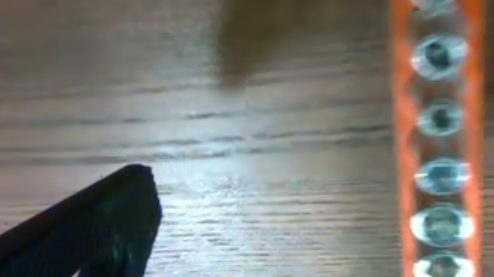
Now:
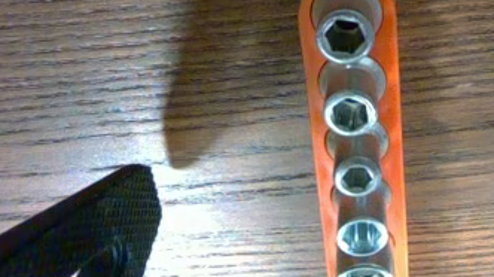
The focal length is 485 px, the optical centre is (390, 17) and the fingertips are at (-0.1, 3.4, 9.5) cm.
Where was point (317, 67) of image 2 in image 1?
[404, 16]
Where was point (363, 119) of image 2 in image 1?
[446, 64]
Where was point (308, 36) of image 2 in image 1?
out of view
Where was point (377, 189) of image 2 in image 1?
[456, 133]
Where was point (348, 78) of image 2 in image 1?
[434, 25]
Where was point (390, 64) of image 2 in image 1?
[474, 14]
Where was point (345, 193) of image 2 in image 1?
[427, 133]
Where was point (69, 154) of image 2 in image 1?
[169, 102]
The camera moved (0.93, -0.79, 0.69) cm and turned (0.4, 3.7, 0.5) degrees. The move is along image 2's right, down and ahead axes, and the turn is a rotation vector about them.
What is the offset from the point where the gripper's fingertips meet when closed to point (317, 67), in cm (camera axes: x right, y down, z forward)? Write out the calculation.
Same point in image 1: (404, 16)
Lens distortion: small
With the camera's turn undone = (404, 16) rotated by (-0.4, -3.7, -0.5) degrees = (373, 19)
Parallax in x = 373 - 317 = 56 px
Pixels from centre = 373 - 390 = -17 px
Depth = (focal length * move right - pixels from centre * move ahead) / parallax = (485 * 0.93 - (-17) * 0.69) / 56 = (451.05 - (-11.73)) / 56 = 462.78 / 56 = 8.3 cm
Right of the camera = (x - centre x) * depth / focal length = (317 - 390) * 8.3 / 485 = -1.2 cm
Down from the camera = (y - centre y) * depth / focal length = (67 - 17) * 8.3 / 485 = 0.9 cm
Offset = (right, down, depth) - fingertips = (-1.2, 0.9, 8.3) - (-0.1, 3.4, 9.5) = (-1.1, -2.5, -1.2) cm
Between the fingers? no
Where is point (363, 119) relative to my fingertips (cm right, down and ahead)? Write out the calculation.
Same point in image 1: (446, 64)
Lens distortion: small
With the camera's turn undone = (446, 64) rotated by (-0.4, -3.7, -0.5) degrees = (415, 67)
Parallax in x = 415 - 363 = 52 px
Pixels from centre = 415 - 390 = 25 px
Depth = (focal length * move right - pixels from centre * move ahead) / parallax = (485 * 0.93 - 25 * 0.69) / 52 = (451.05 - 17.25) / 52 = 433.8 / 52 = 8.3 cm
Right of the camera = (x - centre x) * depth / focal length = (363 - 390) * 8.3 / 485 = -0.5 cm
Down from the camera = (y - centre y) * depth / focal length = (119 - 17) * 8.3 / 485 = 1.7 cm
Offset = (right, down, depth) - fingertips = (-0.5, 1.7, 8.3) - (-0.1, 3.4, 9.5) = (-0.4, -1.7, -1.2) cm
Between the fingers? no
